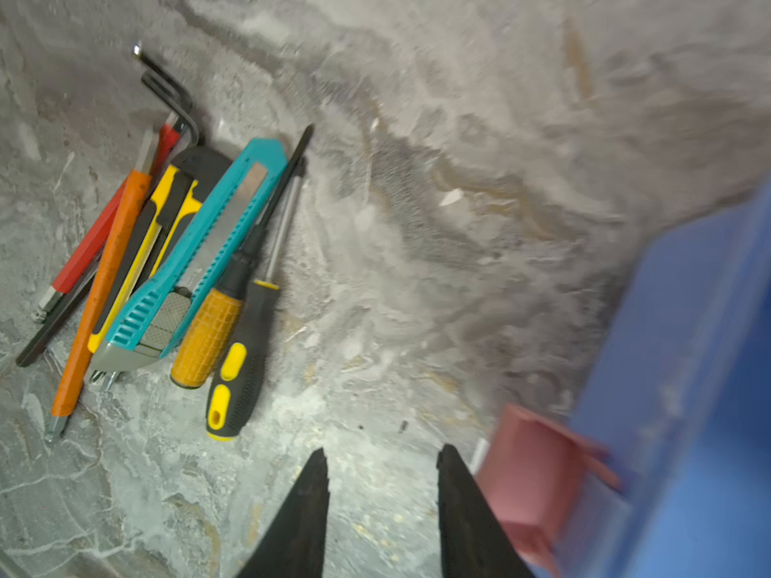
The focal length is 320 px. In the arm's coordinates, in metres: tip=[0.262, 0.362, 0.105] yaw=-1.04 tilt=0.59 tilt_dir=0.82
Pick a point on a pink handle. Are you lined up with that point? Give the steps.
Pink handle: at (531, 476)
Spot straight below the gripper: (403, 394)
Offset right in the picture ≈ 0.052 m
Offset up in the picture ≈ -0.013 m
Picture right, in the arm's axes = (cos(yaw), sin(yaw)) = (cos(-1.04), sin(-1.04)) = (0.506, -0.862)
Picture up, in the arm's axes = (-sin(yaw), cos(yaw)) = (0.862, 0.506)
Move = offset right * picture right + offset up * picture up = 0.052 * (0.506, -0.862) + (-0.013) * (0.862, 0.506) = (0.015, -0.051) m
Goal = tip + move = (0.262, 0.362) + (0.015, -0.051) = (0.277, 0.311) m
Length of the move = sqrt(0.015^2 + (-0.051)^2) = 0.053 m
Lined up (within 0.02 m)? 0.053 >= 0.02, so no
